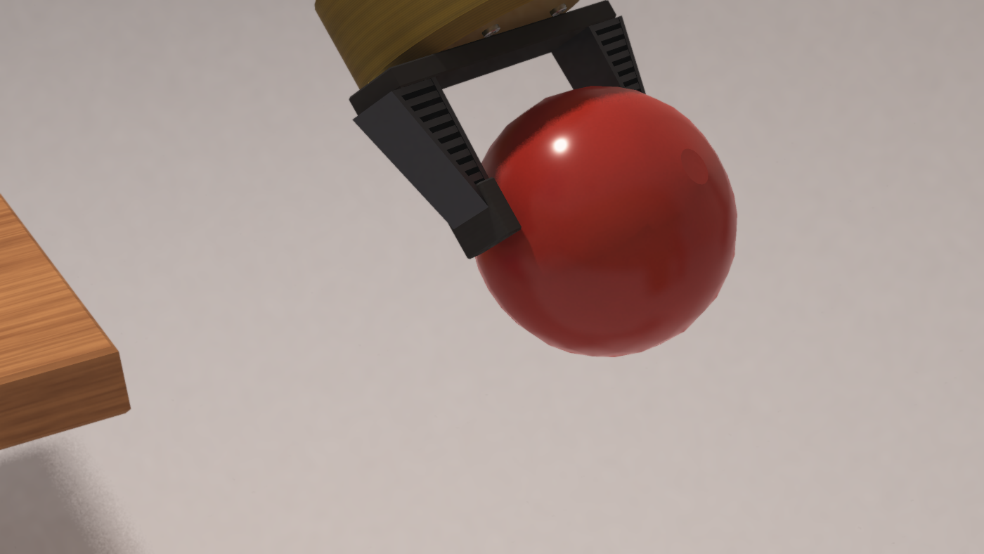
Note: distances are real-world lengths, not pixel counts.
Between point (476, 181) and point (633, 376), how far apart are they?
153.6cm

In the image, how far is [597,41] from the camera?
0.575 meters

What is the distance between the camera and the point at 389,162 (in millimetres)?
2760

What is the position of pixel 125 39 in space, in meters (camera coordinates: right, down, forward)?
(-0.667, -0.431, 3.567)

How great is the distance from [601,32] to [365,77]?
8.7 centimetres

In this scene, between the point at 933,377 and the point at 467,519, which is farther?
the point at 933,377

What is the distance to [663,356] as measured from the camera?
2.072 m

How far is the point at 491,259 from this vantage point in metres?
0.525

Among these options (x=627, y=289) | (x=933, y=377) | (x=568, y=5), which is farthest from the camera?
(x=933, y=377)

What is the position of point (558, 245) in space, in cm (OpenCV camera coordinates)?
(1.7, -0.8, 50.9)

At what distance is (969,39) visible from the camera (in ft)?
9.728

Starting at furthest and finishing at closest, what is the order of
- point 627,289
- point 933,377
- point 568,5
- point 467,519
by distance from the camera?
1. point 933,377
2. point 467,519
3. point 568,5
4. point 627,289

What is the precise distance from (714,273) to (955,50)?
250.1cm

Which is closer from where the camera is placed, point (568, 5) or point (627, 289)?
point (627, 289)

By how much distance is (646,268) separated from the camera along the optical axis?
0.510 meters

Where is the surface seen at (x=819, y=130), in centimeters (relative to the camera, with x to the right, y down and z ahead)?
(44.6, -19.9, 266.8)

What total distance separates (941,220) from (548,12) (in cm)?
184.6

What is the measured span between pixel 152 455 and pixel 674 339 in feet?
1.850

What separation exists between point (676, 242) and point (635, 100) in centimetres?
4.3

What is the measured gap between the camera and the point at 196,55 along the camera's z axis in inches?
134.10

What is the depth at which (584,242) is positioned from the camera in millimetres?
507

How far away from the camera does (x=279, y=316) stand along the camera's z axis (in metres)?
2.293
